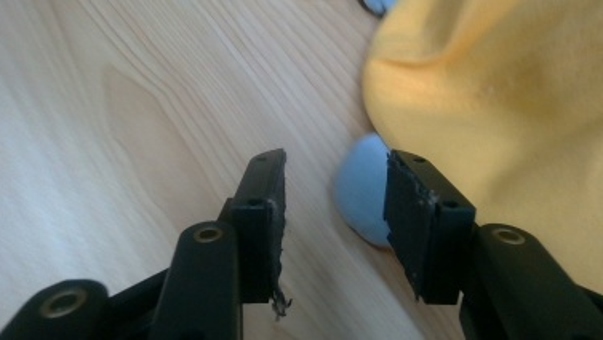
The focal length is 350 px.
Input: Which of the point at 91,195 and the point at 455,267 is the camera farther from? Tell me briefly.
Output: The point at 91,195, by depth.
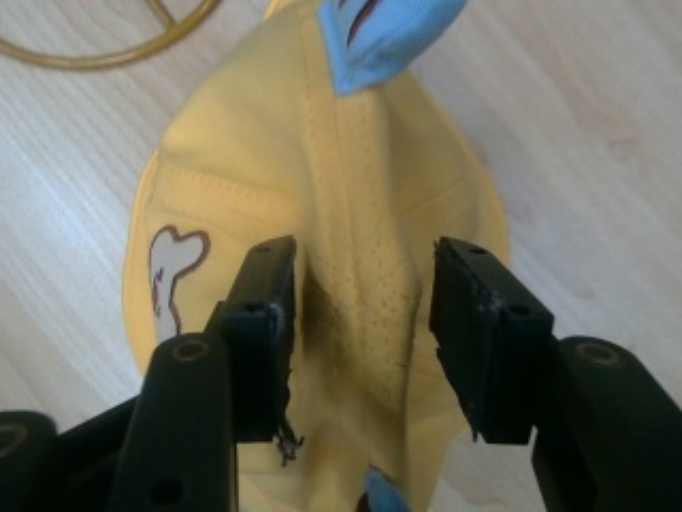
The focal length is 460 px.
Input: Which of the point at 314,103 and the point at 646,272 is the camera farther from? Tell me briefly.
Output: The point at 646,272, by depth.
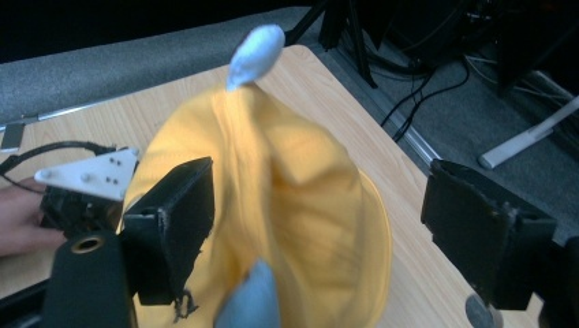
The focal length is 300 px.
Input: Which of the point at 62,88 and the point at 172,101 is the camera farther from? Tell me briefly.
Output: The point at 62,88, by depth.
